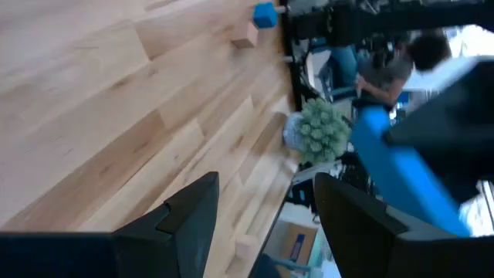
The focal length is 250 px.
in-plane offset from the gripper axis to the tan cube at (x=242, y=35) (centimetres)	left 2.0; up 7.6
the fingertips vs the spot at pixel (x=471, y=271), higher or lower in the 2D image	higher
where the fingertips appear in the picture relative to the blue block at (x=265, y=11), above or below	below
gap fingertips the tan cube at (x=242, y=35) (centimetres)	31.7
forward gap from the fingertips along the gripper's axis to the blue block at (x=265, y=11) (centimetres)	37.4
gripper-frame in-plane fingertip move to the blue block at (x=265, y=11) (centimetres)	right 1.6; up 11.7
